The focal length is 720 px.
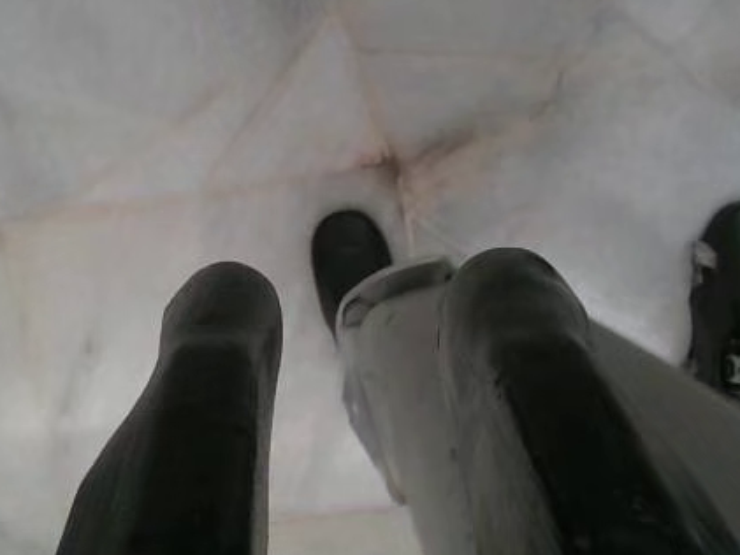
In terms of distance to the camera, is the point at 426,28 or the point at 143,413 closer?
the point at 143,413

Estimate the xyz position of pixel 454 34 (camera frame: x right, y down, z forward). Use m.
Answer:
(0.066, -0.194, 0.568)

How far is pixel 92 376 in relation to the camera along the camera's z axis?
60.3 centimetres

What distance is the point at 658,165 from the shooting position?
596mm

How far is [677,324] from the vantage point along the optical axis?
62.0cm

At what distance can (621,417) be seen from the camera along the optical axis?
0.243ft

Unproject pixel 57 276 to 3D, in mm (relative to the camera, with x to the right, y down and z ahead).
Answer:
(-268, -1, 587)

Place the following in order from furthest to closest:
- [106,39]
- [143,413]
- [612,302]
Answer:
[612,302]
[106,39]
[143,413]

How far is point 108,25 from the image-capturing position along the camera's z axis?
1.816 feet

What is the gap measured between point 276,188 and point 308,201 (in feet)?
0.092

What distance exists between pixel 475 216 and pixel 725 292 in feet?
0.674

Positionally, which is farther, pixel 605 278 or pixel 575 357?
pixel 605 278

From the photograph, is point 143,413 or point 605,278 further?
point 605,278

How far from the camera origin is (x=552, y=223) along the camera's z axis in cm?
59.9

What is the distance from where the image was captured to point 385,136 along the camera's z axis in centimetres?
57.9

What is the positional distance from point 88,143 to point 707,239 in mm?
517

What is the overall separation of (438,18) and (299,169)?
163 mm

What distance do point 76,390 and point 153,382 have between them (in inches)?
23.02

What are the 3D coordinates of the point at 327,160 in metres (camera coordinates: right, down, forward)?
(-0.035, -0.096, 0.580)

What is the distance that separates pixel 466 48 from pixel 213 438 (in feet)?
1.795

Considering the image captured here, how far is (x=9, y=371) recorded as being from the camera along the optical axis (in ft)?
1.971

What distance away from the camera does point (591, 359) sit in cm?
8.0

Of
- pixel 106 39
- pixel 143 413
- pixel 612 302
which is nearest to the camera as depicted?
pixel 143 413
